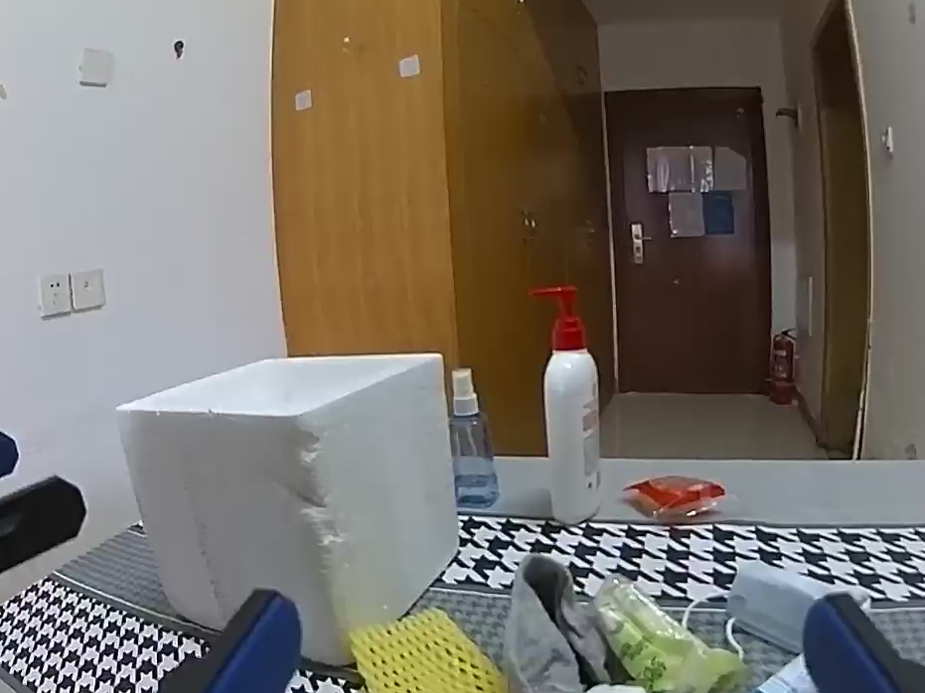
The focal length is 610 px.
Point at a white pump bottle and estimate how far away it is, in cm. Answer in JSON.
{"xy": [572, 431], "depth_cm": 50.0}
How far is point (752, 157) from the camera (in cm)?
350.2
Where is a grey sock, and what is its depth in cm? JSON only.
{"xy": [545, 639], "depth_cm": 29.5}
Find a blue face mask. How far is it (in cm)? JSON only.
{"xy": [779, 605], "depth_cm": 32.7}
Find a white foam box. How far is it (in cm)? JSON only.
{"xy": [292, 500], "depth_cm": 30.4}
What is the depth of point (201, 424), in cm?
30.9
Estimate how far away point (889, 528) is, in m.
0.46
